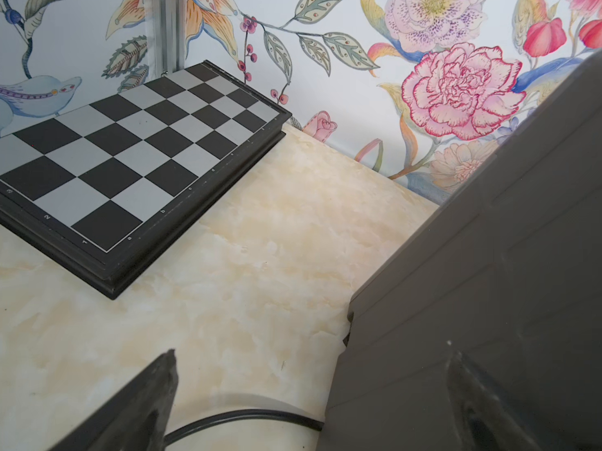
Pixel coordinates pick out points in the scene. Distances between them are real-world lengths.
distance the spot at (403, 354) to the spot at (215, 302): 6.6 inches
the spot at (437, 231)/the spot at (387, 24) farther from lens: the spot at (387, 24)
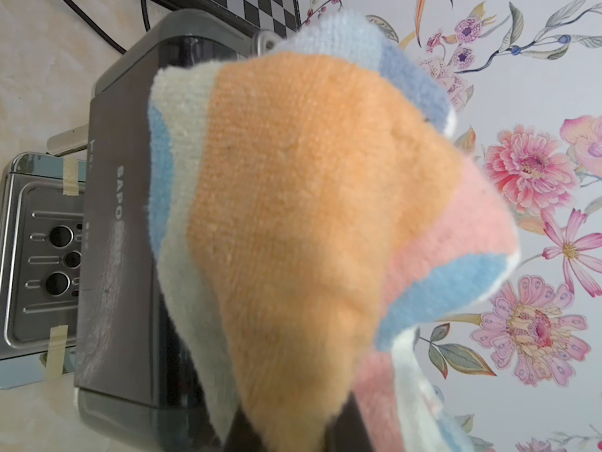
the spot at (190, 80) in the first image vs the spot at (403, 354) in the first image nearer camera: the spot at (403, 354) in the first image
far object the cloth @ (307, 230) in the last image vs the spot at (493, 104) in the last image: the spot at (493, 104) in the last image
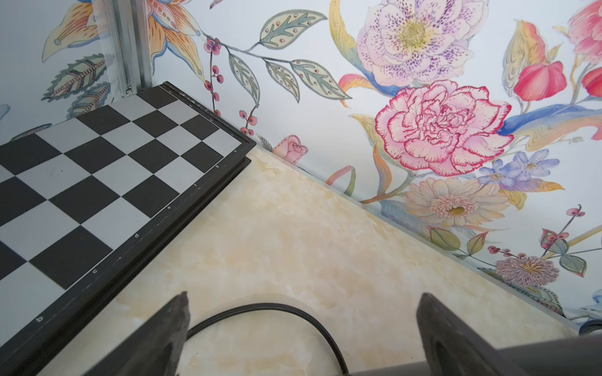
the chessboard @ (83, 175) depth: 8.8 inches
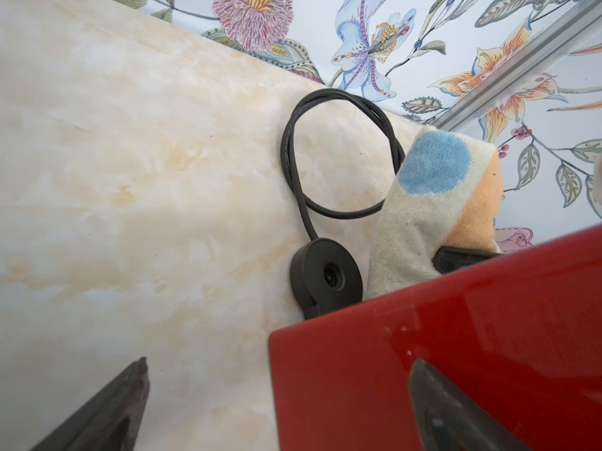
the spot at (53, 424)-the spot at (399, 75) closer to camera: the spot at (53, 424)
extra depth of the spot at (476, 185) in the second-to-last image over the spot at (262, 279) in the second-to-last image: 2.6 inches
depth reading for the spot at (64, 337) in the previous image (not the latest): 7.2 inches
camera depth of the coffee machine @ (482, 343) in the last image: 3.4 inches
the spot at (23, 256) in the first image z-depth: 9.2 inches
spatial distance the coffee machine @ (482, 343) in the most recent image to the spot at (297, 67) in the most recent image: 15.1 inches
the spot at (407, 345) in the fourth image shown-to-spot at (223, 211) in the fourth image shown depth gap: 3.6 inches
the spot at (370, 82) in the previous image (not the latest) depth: 11.3 inches
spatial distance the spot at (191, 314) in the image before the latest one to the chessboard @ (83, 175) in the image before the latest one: 6.2 inches
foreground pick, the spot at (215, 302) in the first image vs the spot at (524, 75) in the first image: the spot at (215, 302) in the first image
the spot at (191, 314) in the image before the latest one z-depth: 8.9 inches
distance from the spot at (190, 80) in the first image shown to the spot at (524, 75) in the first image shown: 17.5 inches
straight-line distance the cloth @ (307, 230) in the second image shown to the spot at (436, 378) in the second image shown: 26.8 inches
